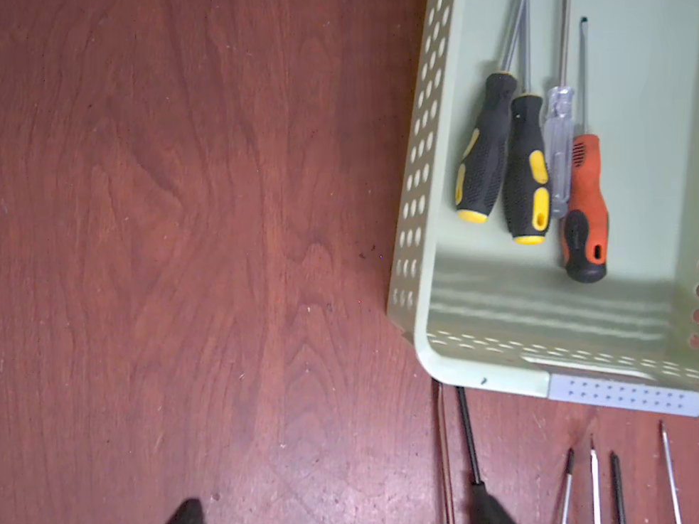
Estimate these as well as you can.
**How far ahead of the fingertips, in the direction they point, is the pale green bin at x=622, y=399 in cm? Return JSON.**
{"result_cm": 10.3}

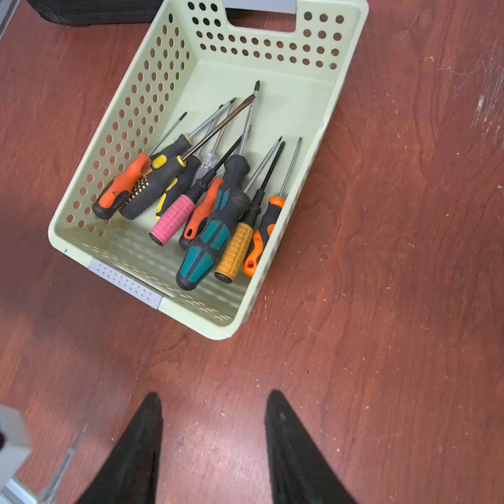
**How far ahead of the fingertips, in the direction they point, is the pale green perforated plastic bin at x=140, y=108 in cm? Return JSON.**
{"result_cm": 30.7}

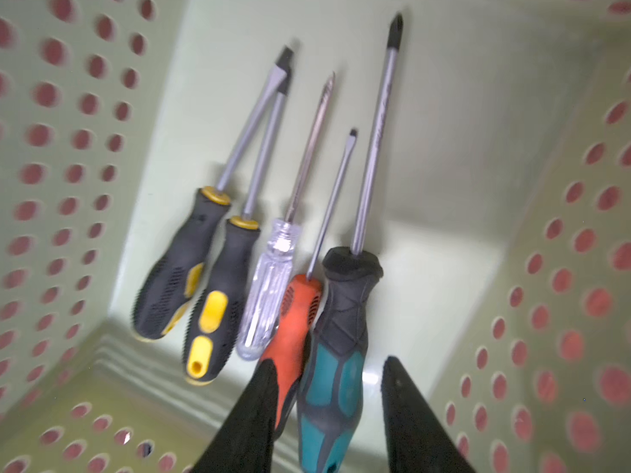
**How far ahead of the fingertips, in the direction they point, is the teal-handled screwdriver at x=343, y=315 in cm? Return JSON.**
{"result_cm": 3.8}

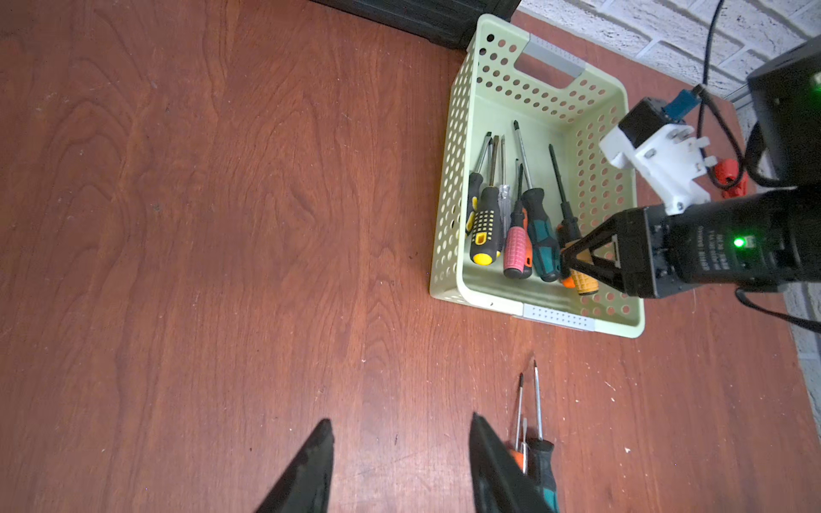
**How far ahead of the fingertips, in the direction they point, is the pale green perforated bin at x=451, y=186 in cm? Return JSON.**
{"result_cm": 24.0}

